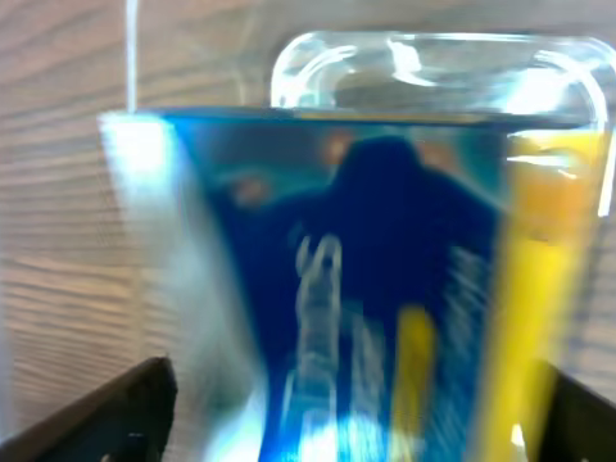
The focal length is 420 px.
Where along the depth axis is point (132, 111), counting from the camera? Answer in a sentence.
The camera is separated from point (132, 111) by 16.5 cm.
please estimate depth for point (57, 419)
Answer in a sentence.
The estimated depth of point (57, 419) from the camera is 6.9 cm.
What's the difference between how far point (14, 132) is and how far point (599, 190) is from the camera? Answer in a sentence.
The depth of point (14, 132) exceeds that of point (599, 190) by 5.7 cm.
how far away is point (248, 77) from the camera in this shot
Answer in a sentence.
Point (248, 77) lies at roughly 14.9 cm from the camera.
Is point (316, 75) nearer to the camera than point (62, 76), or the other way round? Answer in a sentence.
Out of point (62, 76) and point (316, 75), closest to the camera is point (316, 75).
